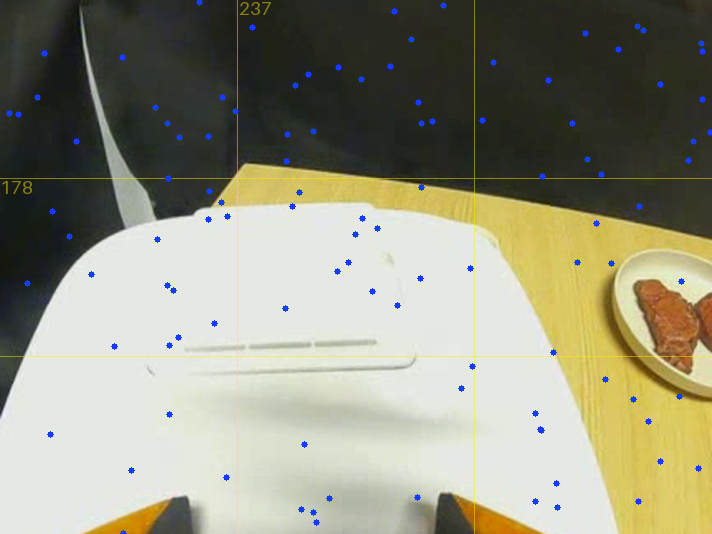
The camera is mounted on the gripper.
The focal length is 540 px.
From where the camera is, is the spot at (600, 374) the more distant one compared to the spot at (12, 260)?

No.

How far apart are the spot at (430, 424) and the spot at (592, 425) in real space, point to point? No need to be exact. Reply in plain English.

About 316 millimeters, straight-line.

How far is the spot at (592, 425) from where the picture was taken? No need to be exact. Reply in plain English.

Its depth is about 423 millimeters.

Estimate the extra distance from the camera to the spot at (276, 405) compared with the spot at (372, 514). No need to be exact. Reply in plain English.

Estimated 31 millimeters.

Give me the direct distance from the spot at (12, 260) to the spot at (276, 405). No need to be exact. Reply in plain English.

Just about 782 millimeters.

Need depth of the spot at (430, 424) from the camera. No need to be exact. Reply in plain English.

The depth is 186 millimeters.

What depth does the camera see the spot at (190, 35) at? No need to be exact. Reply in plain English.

Its depth is about 746 millimeters.

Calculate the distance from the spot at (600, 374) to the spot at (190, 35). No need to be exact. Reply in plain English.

That's roughly 786 millimeters.

